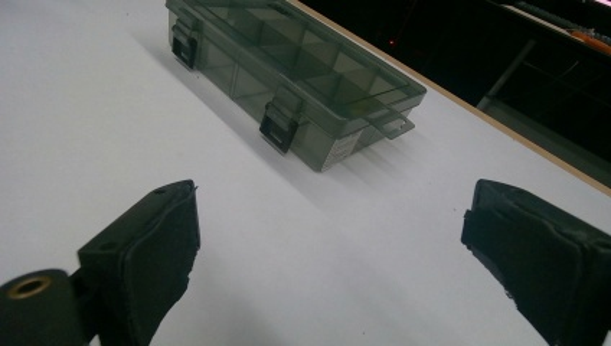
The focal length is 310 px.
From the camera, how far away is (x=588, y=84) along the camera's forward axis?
1.37m

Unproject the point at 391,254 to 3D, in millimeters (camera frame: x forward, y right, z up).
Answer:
(184, 51, -48)

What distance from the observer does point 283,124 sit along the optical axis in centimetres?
20.4

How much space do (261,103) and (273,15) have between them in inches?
6.11

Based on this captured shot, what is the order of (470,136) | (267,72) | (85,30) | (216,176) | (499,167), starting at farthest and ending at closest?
(470,136), (499,167), (85,30), (267,72), (216,176)

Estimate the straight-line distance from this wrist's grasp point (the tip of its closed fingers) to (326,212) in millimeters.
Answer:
81

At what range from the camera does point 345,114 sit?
0.19m

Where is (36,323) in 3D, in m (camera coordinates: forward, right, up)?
(0.047, -0.040, -0.023)

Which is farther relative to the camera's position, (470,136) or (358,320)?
(470,136)

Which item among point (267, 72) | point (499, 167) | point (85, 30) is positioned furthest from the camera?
point (499, 167)

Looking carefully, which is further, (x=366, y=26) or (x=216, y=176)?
(x=366, y=26)

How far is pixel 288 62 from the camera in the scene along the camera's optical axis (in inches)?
10.63

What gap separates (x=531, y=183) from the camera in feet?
1.02

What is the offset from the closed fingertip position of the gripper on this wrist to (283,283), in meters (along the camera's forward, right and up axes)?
(0.036, -0.019, -0.046)

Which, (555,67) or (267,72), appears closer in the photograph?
(267,72)

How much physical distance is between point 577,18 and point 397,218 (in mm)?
1644

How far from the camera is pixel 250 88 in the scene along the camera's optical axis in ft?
0.75

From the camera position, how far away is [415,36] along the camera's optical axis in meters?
1.92

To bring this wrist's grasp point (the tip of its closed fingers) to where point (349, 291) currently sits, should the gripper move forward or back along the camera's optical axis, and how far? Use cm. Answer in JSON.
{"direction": "forward", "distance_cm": 4.4}

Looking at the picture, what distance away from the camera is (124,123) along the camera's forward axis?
19.3cm

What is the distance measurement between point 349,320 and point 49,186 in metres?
0.15

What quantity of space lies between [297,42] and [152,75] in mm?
158

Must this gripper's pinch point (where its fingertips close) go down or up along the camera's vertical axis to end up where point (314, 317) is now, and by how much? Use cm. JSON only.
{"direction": "down", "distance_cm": 5.9}

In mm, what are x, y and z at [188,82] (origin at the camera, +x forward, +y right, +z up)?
(249, -93, 72)

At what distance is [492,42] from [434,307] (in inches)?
71.00

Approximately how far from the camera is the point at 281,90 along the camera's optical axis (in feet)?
0.66

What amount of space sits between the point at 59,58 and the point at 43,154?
104 mm
